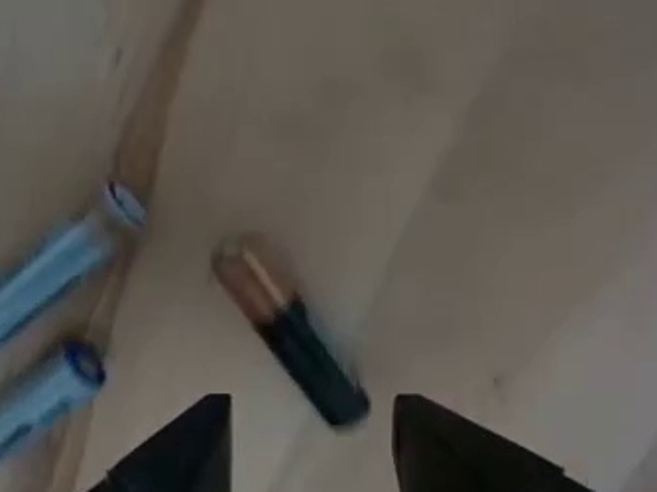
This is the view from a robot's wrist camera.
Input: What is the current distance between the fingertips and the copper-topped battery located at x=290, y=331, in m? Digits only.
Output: 0.018
